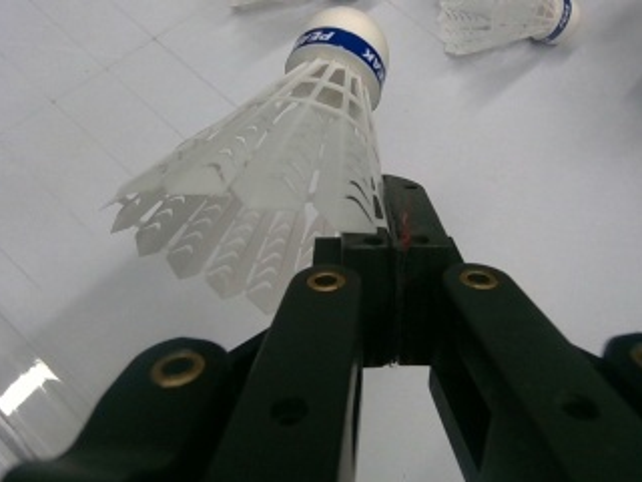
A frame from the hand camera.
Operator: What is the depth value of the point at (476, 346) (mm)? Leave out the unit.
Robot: 63
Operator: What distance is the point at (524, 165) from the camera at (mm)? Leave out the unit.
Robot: 227
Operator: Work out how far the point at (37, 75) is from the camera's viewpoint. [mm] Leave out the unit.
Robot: 223
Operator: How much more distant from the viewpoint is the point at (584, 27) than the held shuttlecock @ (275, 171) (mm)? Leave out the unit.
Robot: 157
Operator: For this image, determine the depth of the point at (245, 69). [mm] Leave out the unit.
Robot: 235
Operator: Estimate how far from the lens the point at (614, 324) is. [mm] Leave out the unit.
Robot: 198
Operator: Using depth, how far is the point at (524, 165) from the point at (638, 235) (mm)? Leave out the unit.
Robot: 70
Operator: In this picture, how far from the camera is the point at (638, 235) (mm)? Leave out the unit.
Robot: 217
